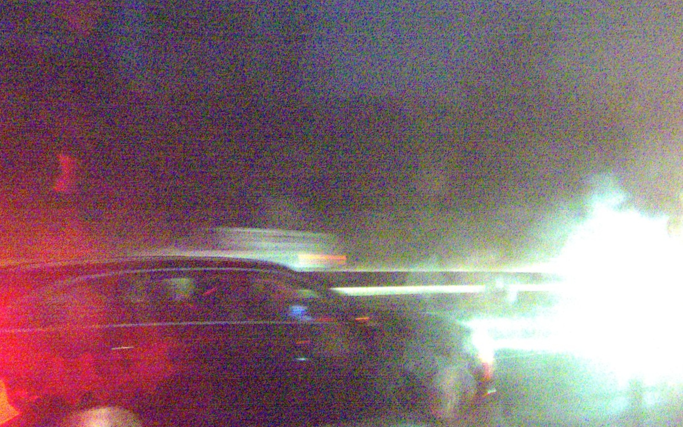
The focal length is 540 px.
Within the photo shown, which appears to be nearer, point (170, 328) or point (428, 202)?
point (170, 328)

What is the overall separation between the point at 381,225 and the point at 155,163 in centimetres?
1132

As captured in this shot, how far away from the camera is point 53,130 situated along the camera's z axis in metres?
25.9

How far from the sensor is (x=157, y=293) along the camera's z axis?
3.77 meters

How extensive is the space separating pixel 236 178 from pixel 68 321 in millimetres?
24920

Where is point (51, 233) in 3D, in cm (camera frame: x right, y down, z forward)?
(-1133, 81, 2230)

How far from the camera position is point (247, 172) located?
27.7 metres

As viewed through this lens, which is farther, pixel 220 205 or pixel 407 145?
pixel 407 145

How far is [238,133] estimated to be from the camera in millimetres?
30162

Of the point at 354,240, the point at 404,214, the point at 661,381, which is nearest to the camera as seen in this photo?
the point at 661,381

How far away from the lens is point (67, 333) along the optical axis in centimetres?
351

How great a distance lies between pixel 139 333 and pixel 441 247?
29.2 meters

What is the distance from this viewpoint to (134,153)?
25.5 meters

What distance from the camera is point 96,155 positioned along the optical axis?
25.4 metres

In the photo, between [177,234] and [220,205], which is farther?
[220,205]

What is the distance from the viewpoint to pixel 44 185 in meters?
27.3

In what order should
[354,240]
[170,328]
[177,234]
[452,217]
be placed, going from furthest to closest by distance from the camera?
[452,217] > [177,234] > [354,240] > [170,328]

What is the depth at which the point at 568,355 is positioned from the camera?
789 centimetres

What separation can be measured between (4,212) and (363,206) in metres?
16.5

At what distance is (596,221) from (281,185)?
25.1m

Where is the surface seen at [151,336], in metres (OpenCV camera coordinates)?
(-1.24, 0.78, 3.61)

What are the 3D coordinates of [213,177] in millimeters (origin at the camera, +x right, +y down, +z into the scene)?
(-6322, -1708, 28007)

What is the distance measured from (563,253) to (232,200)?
70.4ft
